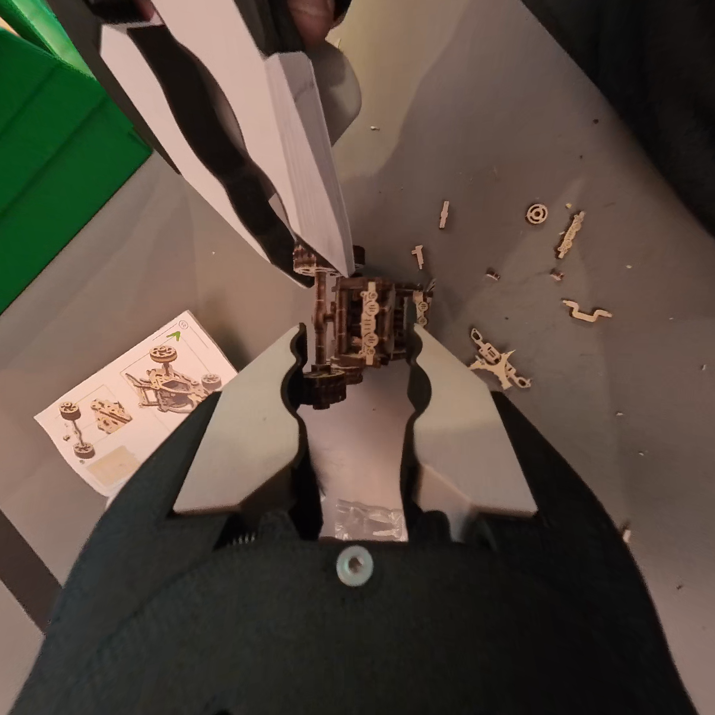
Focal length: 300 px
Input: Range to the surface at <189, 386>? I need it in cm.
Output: About 22.1 cm from the camera.
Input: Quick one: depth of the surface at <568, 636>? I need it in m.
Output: Depth: 0.042 m.
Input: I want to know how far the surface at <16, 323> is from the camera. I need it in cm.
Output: Depth: 25.3 cm.
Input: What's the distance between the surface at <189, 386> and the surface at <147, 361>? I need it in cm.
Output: Roughly 3.4 cm in a straight line.
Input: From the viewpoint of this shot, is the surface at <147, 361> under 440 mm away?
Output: yes
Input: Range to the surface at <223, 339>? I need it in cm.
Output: Roughly 23.6 cm.
